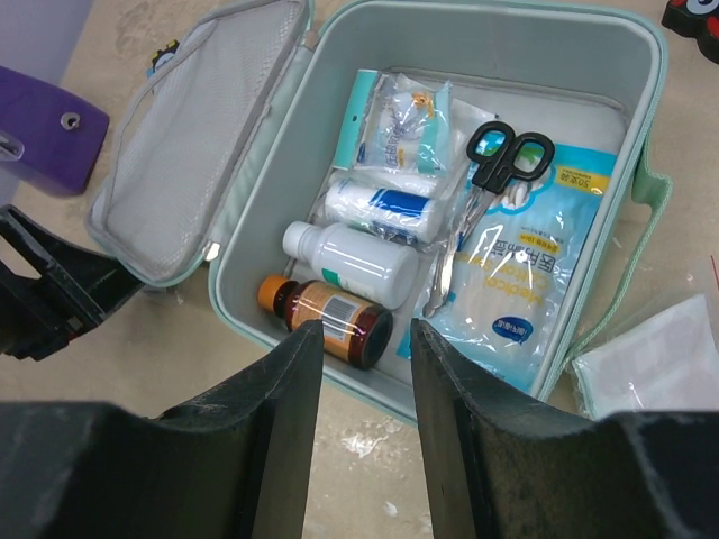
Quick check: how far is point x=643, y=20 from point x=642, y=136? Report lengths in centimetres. About 6.5 centimetres.
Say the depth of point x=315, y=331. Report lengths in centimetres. About 13.0 centimetres.
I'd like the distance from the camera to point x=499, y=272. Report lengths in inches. About 11.3 inches.
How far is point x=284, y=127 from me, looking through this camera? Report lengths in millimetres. About 307 millimetres.
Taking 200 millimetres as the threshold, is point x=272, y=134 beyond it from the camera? Yes.
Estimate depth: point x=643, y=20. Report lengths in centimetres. About 22.9 centimetres.
